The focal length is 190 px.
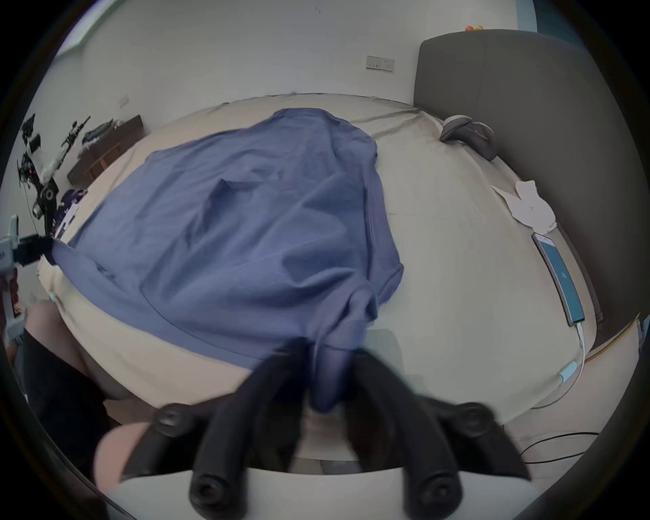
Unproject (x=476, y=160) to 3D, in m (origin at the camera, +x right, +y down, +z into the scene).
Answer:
(0.369, -0.244, 0.330)

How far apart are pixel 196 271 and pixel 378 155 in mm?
304

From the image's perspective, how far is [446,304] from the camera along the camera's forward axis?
132 mm

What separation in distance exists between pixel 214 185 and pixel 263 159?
0.09 m

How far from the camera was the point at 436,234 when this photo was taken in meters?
0.17

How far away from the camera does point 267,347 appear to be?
12.0cm

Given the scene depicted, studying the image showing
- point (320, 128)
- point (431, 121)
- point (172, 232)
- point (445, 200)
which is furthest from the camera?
point (431, 121)

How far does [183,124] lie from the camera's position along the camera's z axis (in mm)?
692

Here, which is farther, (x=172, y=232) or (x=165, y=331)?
(x=172, y=232)

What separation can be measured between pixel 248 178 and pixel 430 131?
1.746 feet

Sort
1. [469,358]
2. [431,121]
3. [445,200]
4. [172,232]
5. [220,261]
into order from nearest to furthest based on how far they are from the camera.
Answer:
1. [469,358]
2. [220,261]
3. [172,232]
4. [445,200]
5. [431,121]

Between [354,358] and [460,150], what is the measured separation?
1.737 feet

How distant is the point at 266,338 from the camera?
0.398ft

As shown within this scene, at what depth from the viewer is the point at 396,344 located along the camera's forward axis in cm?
11.8

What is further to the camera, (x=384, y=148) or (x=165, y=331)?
(x=384, y=148)

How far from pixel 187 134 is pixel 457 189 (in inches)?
33.23

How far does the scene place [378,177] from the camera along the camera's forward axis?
22.0 centimetres

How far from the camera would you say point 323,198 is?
17.8cm

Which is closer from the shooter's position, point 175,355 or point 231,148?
point 175,355

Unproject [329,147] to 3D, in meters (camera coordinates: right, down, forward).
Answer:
(0.006, -0.165, 0.252)

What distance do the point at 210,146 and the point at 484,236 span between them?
530 mm

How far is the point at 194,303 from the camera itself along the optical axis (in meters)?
0.12

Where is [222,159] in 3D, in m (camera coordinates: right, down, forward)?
(-0.183, -0.180, 0.282)
